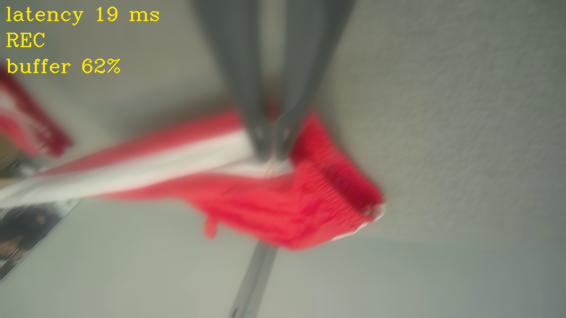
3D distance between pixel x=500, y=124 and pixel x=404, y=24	0.100 meters
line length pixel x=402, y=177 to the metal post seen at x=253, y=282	0.537 meters
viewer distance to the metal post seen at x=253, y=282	0.593 meters
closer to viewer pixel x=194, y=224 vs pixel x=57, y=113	Pixel x=57, y=113
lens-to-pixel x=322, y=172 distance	0.203 meters
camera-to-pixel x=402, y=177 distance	0.204 meters
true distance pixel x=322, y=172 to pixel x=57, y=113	0.424 meters
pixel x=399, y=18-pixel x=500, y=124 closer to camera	Pixel x=399, y=18
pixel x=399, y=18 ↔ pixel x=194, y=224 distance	0.833 meters
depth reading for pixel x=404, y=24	0.123 meters
